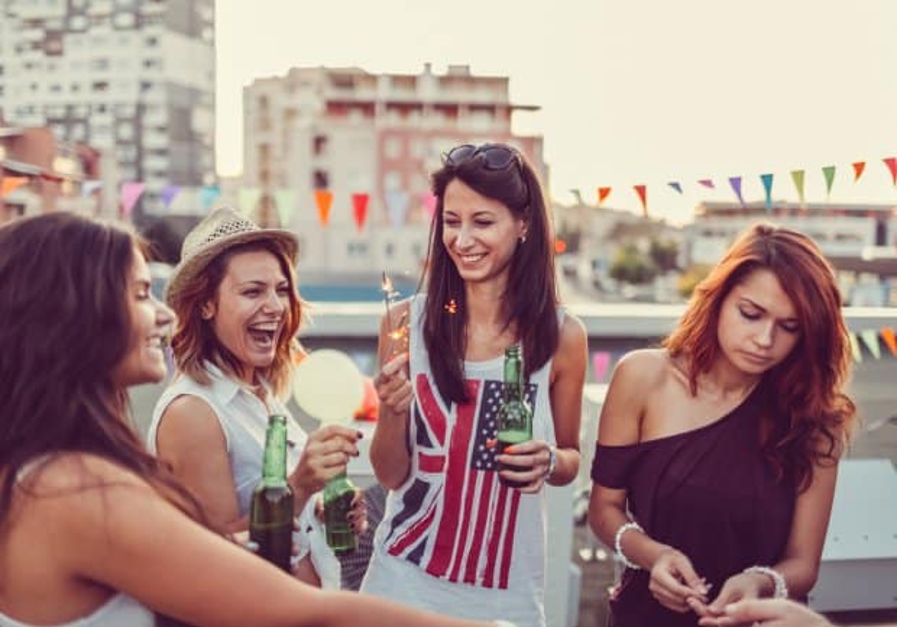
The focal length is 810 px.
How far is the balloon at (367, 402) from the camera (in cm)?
315.0
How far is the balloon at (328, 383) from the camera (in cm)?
138.5
